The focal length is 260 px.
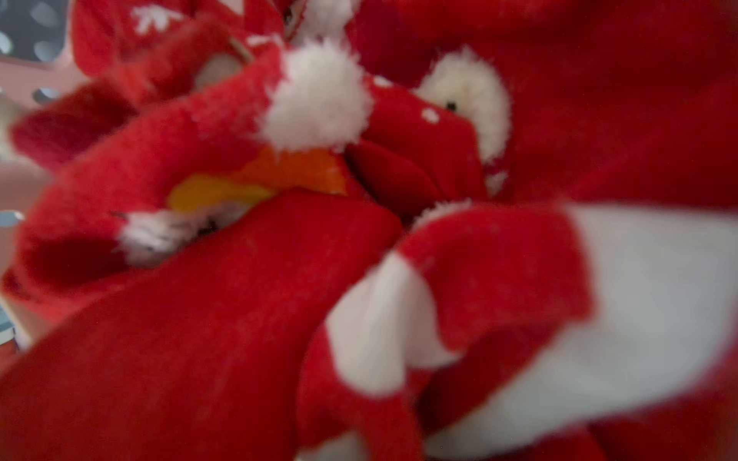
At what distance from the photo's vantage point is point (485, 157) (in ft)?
0.21

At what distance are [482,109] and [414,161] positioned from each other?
0.067ft

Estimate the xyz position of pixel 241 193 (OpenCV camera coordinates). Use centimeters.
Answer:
(-2.8, -0.7, 5.8)

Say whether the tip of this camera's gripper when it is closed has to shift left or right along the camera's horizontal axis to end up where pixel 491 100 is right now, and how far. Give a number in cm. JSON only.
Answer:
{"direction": "right", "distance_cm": 3.0}

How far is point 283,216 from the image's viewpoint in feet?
0.19

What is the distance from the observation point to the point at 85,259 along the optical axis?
52 mm

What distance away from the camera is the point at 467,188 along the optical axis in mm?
63

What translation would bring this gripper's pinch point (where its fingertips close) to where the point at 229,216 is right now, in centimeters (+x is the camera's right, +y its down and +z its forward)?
(-3.2, -5.3, -3.6)

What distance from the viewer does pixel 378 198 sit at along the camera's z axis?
6.7 cm

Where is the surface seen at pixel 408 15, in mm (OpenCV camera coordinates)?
(10, -45, 60)

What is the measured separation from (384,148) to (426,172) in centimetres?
1.2

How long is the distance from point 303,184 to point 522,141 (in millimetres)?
52

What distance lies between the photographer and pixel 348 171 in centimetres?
6.1

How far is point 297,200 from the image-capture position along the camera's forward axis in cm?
5.9

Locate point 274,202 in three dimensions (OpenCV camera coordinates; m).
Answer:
(-0.021, -0.005, 0.059)

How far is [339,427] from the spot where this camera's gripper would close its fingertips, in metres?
0.05

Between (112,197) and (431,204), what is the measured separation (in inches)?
2.58

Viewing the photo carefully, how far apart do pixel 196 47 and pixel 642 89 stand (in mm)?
87

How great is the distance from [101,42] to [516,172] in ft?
0.39

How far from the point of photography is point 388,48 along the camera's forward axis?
0.07m

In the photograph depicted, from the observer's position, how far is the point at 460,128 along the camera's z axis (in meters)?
0.06
